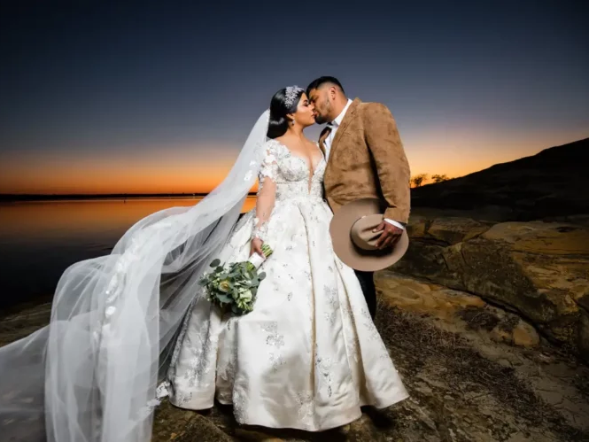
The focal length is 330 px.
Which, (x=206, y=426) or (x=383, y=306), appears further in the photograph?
(x=383, y=306)

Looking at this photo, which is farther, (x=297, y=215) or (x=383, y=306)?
(x=383, y=306)

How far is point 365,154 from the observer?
2321 millimetres

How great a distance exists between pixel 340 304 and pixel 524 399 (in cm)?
157

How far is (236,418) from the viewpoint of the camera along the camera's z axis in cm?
180

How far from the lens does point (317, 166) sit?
247cm

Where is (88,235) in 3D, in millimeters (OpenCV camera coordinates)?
(-9363, 632, 14341)

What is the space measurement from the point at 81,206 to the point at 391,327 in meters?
42.1

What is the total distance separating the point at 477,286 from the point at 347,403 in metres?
2.49

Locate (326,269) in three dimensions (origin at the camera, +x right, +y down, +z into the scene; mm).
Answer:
(202, 313, 2124)

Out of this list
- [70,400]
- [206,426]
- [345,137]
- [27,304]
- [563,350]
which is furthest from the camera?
[27,304]

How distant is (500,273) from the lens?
3.45 meters

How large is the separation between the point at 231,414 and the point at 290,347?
662mm

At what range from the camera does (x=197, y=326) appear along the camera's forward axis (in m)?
2.13

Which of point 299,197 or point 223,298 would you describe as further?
point 299,197

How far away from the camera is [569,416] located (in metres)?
2.29

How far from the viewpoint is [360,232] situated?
2.11 metres

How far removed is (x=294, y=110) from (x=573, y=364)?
3077 mm

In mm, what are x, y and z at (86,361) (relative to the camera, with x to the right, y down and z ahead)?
(-1090, 736, 1656)

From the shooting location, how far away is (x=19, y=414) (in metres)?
1.77

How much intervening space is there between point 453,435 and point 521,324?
1687 mm

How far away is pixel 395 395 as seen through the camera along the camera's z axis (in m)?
1.97

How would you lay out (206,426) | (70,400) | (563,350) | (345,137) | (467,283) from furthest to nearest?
(467,283), (563,350), (345,137), (206,426), (70,400)
